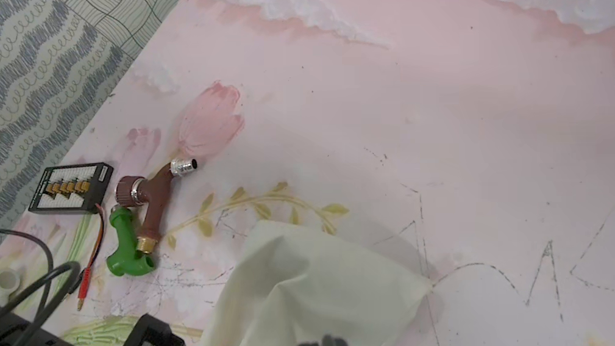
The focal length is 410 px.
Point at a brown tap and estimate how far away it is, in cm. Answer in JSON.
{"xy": [137, 190], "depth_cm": 51.7}
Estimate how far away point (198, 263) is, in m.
0.47
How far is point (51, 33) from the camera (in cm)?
65.4
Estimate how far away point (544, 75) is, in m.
0.38
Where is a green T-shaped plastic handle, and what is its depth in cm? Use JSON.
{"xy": [129, 262], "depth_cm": 48.2}
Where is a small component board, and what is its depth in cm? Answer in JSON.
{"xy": [72, 188], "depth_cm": 59.9}
